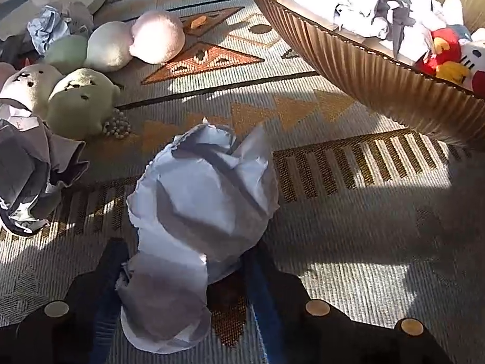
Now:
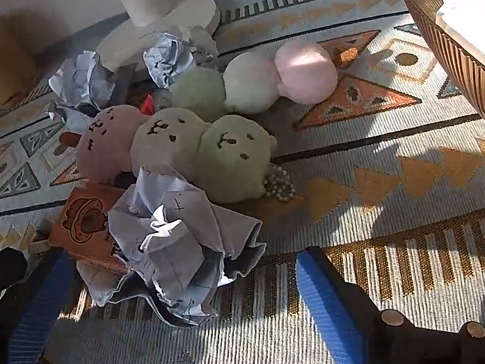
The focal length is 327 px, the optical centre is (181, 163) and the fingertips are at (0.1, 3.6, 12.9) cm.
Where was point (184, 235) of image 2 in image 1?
[10, 138]
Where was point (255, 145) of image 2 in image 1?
[96, 90]
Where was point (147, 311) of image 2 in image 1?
[2, 231]
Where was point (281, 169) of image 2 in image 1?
[121, 113]
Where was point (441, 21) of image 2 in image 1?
out of view
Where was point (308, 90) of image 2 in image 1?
[156, 50]
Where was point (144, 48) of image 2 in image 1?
[29, 19]
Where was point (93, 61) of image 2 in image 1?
out of view
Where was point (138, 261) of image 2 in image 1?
out of view
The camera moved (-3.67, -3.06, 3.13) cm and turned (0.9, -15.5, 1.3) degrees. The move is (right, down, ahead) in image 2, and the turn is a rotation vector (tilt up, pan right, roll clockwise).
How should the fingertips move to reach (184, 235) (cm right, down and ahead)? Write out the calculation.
Match in image 1: (10, 138)
Lens distortion: noticeable, but triangulation still works here
Corrected for the turn = (10, 138) rotated by (-0.9, 15.5, -1.3) degrees = (111, 148)
Disparity in y = 148 - 235 = -87 px
Pixels from centre = 148 - 163 = -15 px
Depth = (focal length * move down - pixels from centre * move ahead) / disparity = (327 * (-3.06) - (-15) * 3.13) / (-87) = (-1000.62 - (-46.95)) / (-87) = -953.67 / (-87) = 11.0 cm
Right of the camera = (x - centre x) * depth / focal length = (184 - 181) * 11.0 / 327 = 0.1 cm
Down from the camera = (y - centre y) * depth / focal length = (235 - 163) * 11.0 / 327 = 2.4 cm
From the fingertips = (right, down, depth) - fingertips = (0.1, 2.4, 11.0) - (0.1, 3.6, 12.9) = (0.0, -1.2, -1.9) cm
Would the fingertips close on that exact spot? maybe
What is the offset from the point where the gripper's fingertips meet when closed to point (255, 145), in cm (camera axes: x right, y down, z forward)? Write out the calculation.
Match in image 1: (96, 90)
Lens distortion: too large to triangulate
Estimated depth ≈ 15.9 cm
Right of the camera = (x - centre x) * depth / focal length = (255 - 181) * 15.9 / 327 = 3.6 cm
Down from the camera = (y - centre y) * depth / focal length = (145 - 163) * 15.9 / 327 = -0.9 cm
From the fingertips = (right, down, depth) - fingertips = (3.6, -0.9, 15.9) - (0.1, 3.6, 12.9) = (3.5, -4.5, 3.0) cm
Would the fingertips close on that exact spot? no
